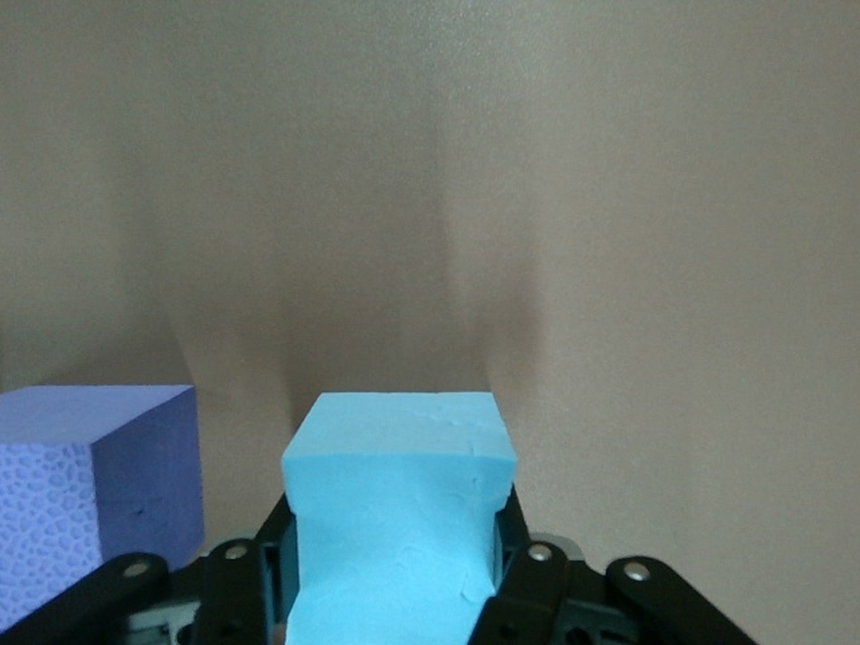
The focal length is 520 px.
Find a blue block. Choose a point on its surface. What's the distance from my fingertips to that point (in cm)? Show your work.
Where the fingertips would meet: pixel (401, 525), depth: about 16.4 cm
Blue block: pixel (398, 480), depth: about 13.7 cm
Ahead = object depth - fingertip depth = 13.7 - 16.4 = -2.7 cm
Right of the fingertips: about 0.1 cm
Down from the fingertips: about -2.2 cm
Straight-line distance = sqrt(ahead^2 + right^2 + down^2) = sqrt((-2.7)^2 + 0.1^2 + (-2.2)^2) = 3.5 cm
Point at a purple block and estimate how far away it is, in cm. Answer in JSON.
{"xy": [100, 460], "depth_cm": 13.1}
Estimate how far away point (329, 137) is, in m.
0.176
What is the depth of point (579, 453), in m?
0.192
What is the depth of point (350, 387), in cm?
18.7
